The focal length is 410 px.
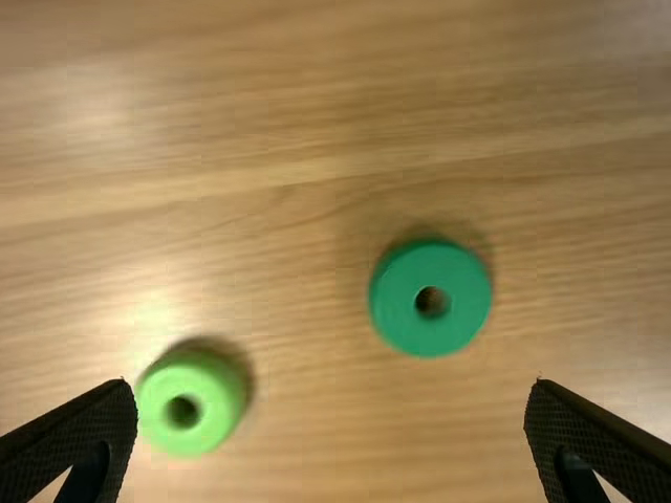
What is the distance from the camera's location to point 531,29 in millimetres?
188

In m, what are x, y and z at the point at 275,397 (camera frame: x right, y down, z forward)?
(-0.028, 0.076, 0.214)

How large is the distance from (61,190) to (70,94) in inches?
1.78

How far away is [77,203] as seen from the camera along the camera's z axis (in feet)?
0.647

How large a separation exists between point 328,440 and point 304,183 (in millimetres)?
137

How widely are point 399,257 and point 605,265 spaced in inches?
4.38

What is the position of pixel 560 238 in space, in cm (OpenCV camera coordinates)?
(11.6, -0.8, 20.3)

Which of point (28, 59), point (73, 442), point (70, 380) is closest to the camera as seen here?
point (73, 442)

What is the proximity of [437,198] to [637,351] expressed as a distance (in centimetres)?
13.7

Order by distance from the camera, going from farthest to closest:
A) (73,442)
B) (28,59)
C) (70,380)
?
(70,380)
(28,59)
(73,442)

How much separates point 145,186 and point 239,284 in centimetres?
6.6

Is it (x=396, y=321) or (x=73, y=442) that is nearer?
(x=73, y=442)

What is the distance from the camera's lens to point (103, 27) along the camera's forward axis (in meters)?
0.185

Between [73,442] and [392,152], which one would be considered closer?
[73,442]

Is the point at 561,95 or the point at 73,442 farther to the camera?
the point at 561,95

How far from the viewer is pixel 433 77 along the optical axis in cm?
19.0

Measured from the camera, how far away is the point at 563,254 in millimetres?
204

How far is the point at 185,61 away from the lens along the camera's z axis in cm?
18.8

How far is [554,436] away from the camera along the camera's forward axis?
8.2 centimetres

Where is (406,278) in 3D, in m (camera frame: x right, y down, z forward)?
(0.035, 0.011, 0.185)

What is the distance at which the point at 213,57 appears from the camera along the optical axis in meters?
0.188

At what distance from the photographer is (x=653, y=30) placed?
7.42 inches

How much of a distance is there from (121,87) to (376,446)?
22.3 centimetres
